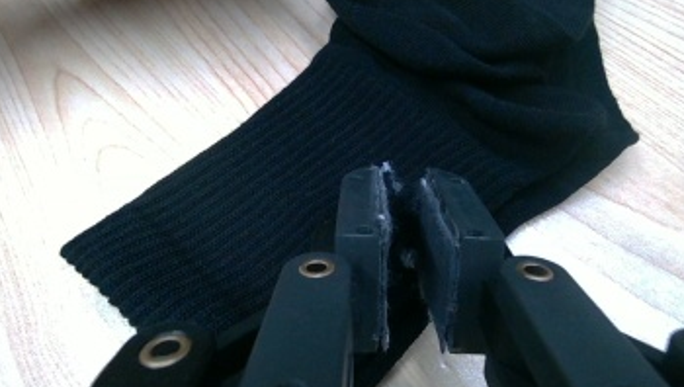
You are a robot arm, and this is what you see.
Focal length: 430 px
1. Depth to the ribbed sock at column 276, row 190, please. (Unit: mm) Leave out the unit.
115
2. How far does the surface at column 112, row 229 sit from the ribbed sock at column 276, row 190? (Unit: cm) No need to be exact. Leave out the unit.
4
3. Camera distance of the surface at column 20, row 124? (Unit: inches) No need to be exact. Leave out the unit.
6
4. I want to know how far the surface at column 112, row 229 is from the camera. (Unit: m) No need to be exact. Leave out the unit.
0.11
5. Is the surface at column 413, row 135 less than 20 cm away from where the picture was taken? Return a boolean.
True
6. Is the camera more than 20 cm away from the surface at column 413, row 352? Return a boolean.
False
